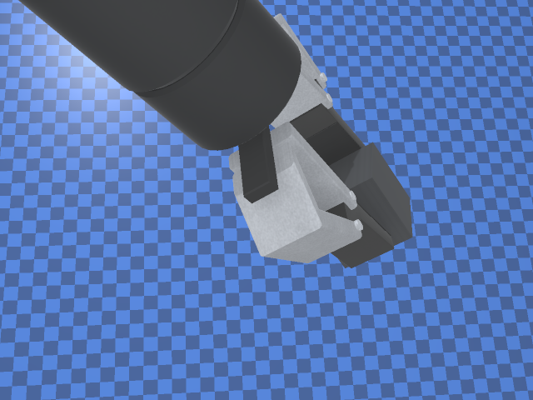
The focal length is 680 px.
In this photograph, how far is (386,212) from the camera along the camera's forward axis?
310 mm

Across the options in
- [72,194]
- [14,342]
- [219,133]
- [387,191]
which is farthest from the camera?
[72,194]

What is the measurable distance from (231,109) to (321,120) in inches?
3.52

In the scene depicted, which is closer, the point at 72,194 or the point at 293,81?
the point at 293,81

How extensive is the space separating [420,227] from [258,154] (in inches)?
12.77

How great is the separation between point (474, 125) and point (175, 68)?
410 mm

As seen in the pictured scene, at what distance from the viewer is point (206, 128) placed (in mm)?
246

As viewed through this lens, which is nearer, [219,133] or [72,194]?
[219,133]

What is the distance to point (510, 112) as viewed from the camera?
22.94 inches

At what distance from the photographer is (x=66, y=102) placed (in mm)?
550

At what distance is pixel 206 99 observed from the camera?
0.234 metres

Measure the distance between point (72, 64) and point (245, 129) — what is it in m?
0.360

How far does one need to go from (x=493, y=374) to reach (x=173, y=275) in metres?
0.250

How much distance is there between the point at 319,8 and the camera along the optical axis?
1.966 feet

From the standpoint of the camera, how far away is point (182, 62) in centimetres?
22.0

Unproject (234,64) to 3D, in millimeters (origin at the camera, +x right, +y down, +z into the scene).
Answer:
(-11, -45, 229)

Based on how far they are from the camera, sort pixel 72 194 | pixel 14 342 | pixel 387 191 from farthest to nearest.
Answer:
pixel 72 194 → pixel 14 342 → pixel 387 191

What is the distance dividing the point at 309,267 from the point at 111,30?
34.2cm

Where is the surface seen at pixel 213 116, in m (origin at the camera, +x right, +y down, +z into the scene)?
(-0.019, -0.029, 0.240)

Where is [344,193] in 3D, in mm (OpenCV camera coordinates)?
(31, -2, 272)

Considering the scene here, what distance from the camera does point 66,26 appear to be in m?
0.209

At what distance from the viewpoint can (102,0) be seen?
200mm

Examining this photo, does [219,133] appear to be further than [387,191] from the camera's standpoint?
No
